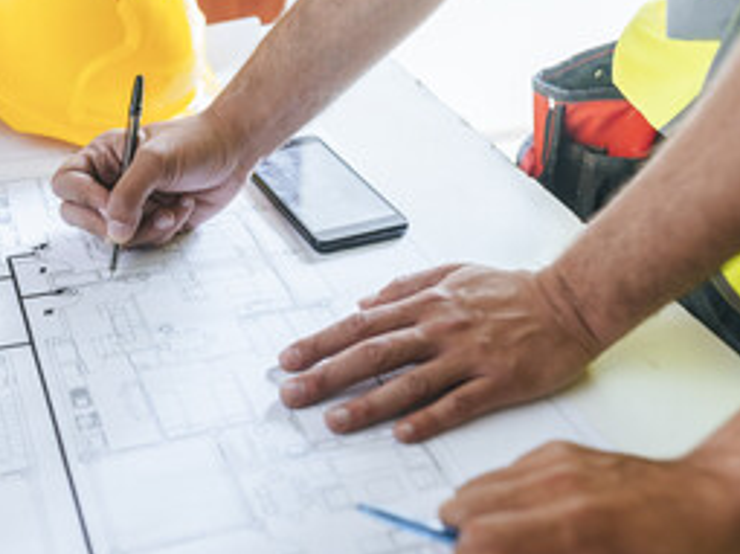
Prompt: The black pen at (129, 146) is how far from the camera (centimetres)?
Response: 80.3 cm

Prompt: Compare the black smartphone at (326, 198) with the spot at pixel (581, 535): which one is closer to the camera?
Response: The spot at pixel (581, 535)

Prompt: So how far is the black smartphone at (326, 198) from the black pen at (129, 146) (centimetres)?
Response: 13.6 cm

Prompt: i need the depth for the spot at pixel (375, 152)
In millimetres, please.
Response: 886 mm

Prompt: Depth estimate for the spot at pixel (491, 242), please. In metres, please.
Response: 0.795 m

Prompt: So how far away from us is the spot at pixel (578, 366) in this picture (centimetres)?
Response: 68.2 cm

